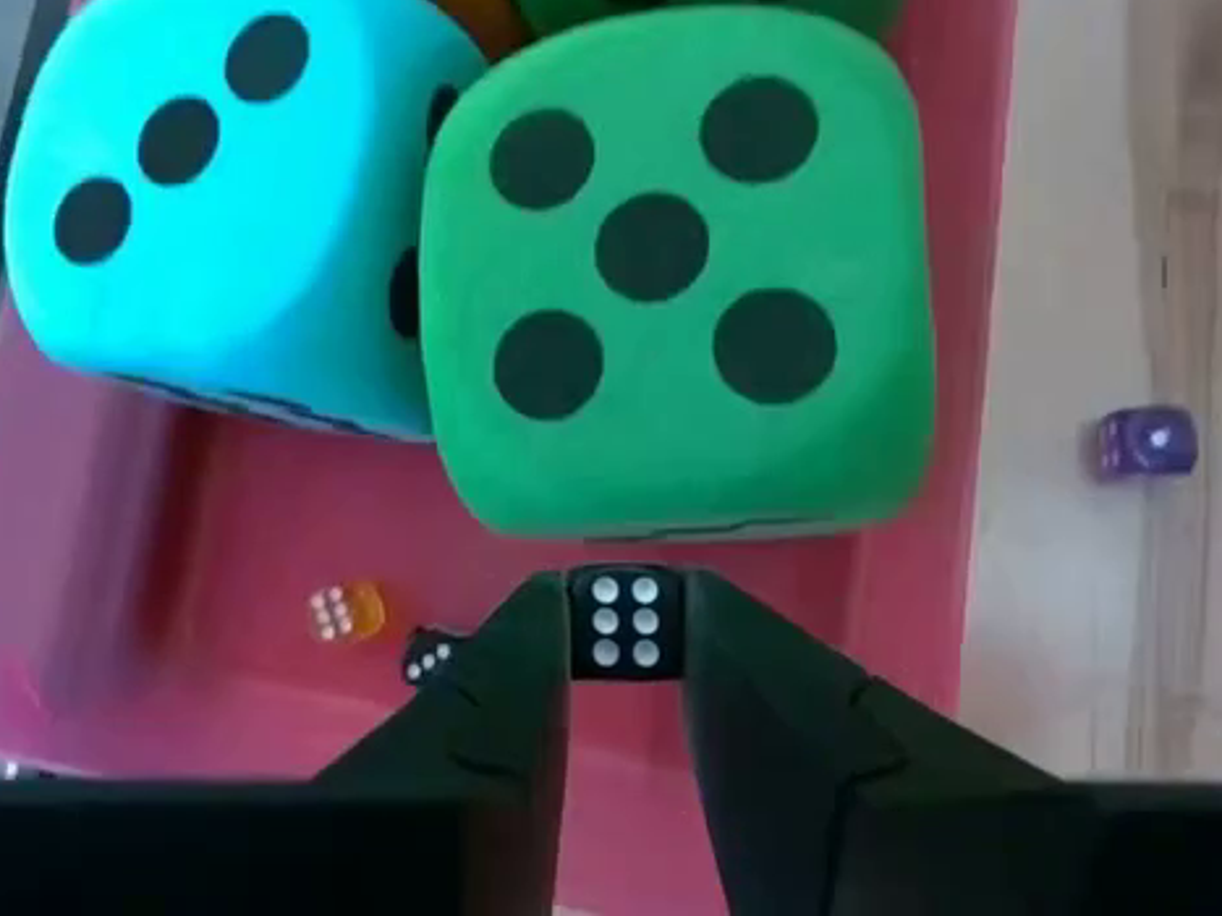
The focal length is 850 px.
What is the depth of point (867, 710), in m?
0.069
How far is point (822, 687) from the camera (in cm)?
7.3
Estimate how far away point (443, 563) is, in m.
0.210
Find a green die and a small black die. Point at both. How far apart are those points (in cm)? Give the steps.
Green die: at (660, 263), depth ≈ 12.4 cm
Small black die: at (618, 618), depth ≈ 10.9 cm
Gap across the image ≈ 5.0 cm
Depth gap = 12.4 - 10.9 = 1.5 cm
Straight-line distance = √(gap across the image² + depth gap²) = √(5.0² + 1.5²) = 5.2 cm
